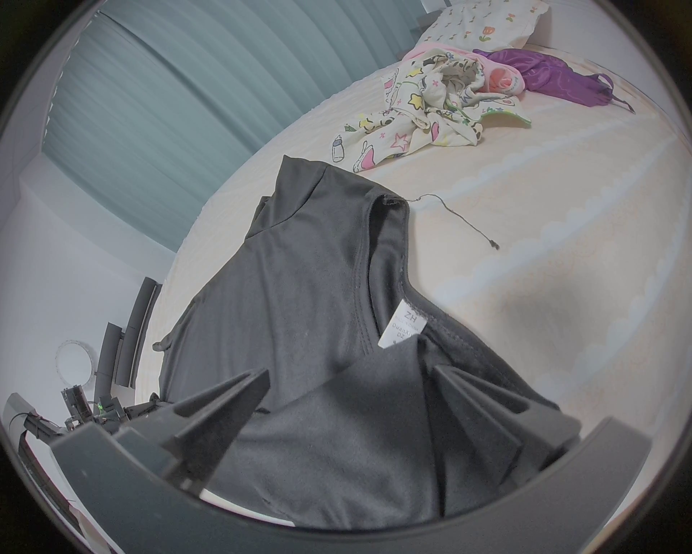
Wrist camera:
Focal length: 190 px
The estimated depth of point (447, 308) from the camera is 10.6 cm.
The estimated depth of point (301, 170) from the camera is 25.4 cm.
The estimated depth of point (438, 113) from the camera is 15.5 cm.
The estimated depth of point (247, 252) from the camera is 26.9 cm.
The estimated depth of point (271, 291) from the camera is 19.5 cm.
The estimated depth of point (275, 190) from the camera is 27.7 cm.
